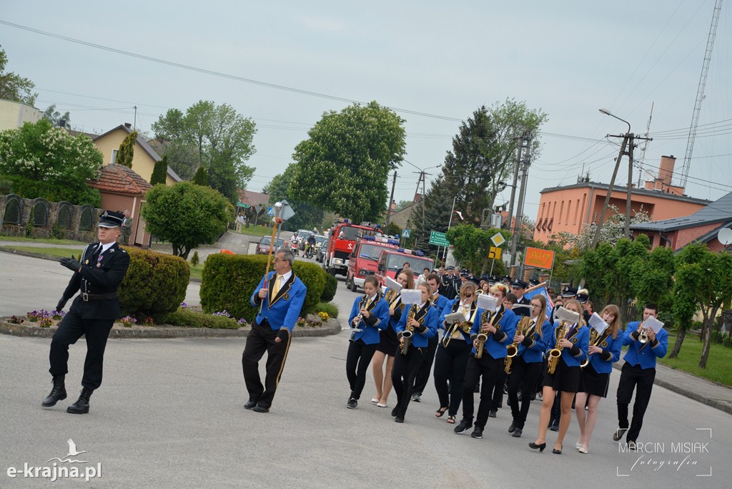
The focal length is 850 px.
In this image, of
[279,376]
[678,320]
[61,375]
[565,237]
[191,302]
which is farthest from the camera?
[565,237]

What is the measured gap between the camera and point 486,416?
33.7 ft

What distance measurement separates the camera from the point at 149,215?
99.0 ft

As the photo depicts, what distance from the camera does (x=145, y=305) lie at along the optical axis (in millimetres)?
14703

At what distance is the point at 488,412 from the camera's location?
33.8 feet

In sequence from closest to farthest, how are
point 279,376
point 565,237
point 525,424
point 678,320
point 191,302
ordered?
1. point 279,376
2. point 525,424
3. point 191,302
4. point 678,320
5. point 565,237

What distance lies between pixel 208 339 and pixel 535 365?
22.7 feet

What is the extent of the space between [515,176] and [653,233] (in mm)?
15008

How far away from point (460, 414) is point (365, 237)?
29696 mm

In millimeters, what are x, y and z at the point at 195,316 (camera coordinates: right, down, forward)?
(-3250, 1363, 16266)

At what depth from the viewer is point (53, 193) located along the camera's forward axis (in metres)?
44.2

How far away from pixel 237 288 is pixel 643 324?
8741 mm

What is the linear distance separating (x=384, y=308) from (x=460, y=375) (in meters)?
1.30

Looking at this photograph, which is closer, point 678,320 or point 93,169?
point 678,320

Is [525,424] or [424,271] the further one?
[424,271]

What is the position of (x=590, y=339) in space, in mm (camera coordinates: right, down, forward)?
(2790, 1184, 10625)

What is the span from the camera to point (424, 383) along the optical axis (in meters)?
12.8

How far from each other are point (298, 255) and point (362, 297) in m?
61.3

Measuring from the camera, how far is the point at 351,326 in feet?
36.3

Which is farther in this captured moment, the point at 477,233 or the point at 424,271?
the point at 477,233

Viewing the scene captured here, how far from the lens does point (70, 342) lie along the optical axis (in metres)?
8.04

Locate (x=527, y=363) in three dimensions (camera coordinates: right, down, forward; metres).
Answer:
(2.10, 1.54, 11.08)

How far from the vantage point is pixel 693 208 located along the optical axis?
70000 millimetres
